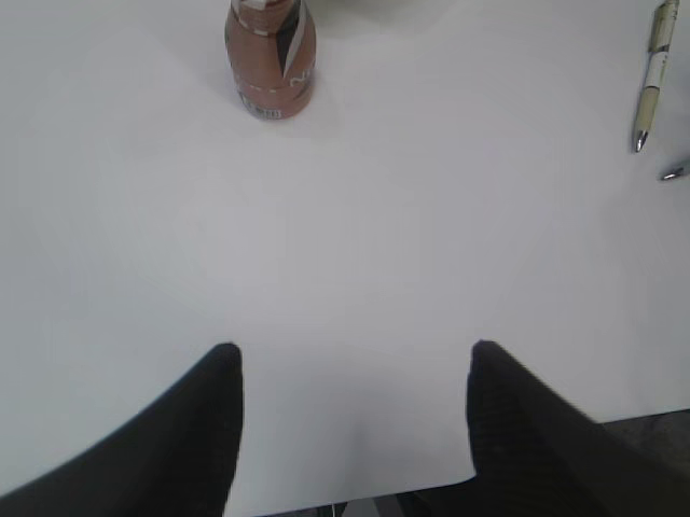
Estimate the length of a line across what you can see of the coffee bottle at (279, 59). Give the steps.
Real span ≈ 5.2 cm
Edge pixels: (230, 59), (314, 59)
Span in the image = 314 − 230 = 84 px
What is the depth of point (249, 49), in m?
0.311
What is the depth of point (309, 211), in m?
0.388
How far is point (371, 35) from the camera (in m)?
0.420
